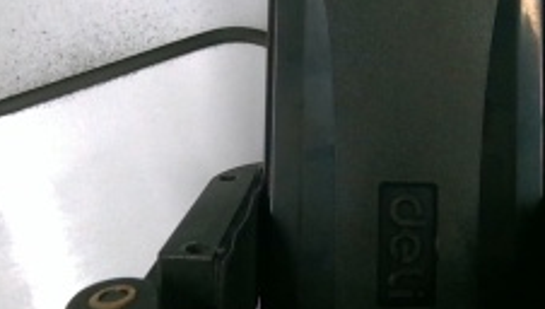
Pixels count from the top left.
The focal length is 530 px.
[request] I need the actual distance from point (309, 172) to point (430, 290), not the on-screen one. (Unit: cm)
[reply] Around 2.5 centimetres.
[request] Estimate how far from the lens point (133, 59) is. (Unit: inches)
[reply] Close to 4.7 inches.
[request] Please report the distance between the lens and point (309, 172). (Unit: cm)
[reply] 7.9 centimetres from the camera.
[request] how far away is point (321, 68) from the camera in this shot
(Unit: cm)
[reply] About 7.9 centimetres.
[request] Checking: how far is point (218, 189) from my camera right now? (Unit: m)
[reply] Estimated at 0.085 metres.
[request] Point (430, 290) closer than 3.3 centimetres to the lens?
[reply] No.
